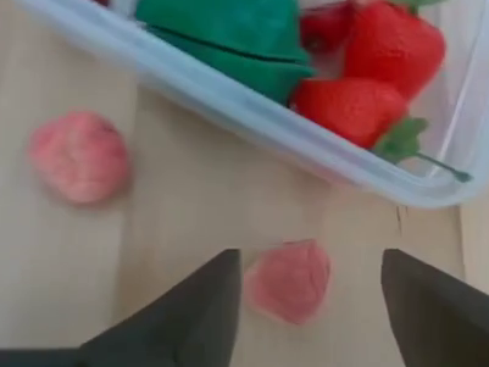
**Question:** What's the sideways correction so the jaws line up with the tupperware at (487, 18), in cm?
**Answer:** Right 9.6 cm.

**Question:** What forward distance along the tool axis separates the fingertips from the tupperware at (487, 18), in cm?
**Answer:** 12.5 cm.

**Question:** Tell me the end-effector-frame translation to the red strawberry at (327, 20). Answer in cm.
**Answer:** Right 0.8 cm / up 6.5 cm / forward 7.0 cm.

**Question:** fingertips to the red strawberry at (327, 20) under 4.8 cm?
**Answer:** No.

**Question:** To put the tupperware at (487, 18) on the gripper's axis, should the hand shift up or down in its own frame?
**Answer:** Up.

